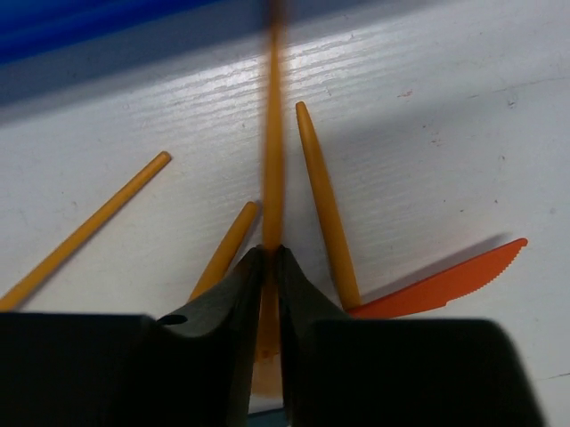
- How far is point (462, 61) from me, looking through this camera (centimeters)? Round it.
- 13 centimeters
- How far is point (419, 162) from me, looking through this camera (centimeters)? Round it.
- 14 centimeters
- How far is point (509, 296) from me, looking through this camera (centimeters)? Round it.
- 15 centimeters
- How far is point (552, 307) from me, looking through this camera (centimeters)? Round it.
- 15 centimeters
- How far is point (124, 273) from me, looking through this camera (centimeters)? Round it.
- 15 centimeters
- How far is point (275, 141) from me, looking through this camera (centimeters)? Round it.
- 14 centimeters
